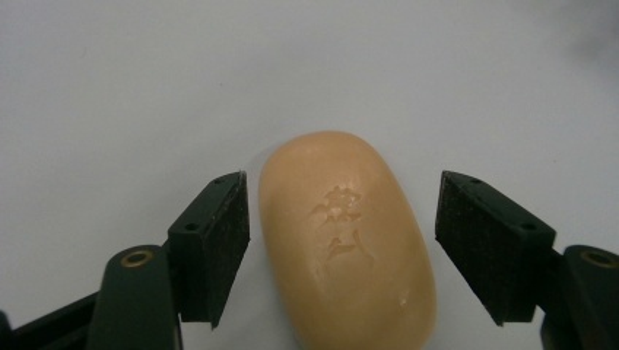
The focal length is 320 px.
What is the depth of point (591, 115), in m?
0.17
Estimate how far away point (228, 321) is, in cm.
12.2
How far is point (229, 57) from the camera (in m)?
0.18
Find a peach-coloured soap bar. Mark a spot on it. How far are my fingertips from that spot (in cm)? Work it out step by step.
Where the fingertips would meet: at (336, 196), depth: about 11.4 cm
Peach-coloured soap bar: at (345, 239), depth: about 11.0 cm
Forward = object depth - fingertip depth = 11.0 - 11.4 = -0.4 cm
Right of the fingertips: about 0.3 cm
Down from the fingertips: about 1.5 cm
Distance = sqrt(forward^2 + right^2 + down^2) = sqrt((-0.4)^2 + 0.3^2 + 1.5^2) = 1.6 cm
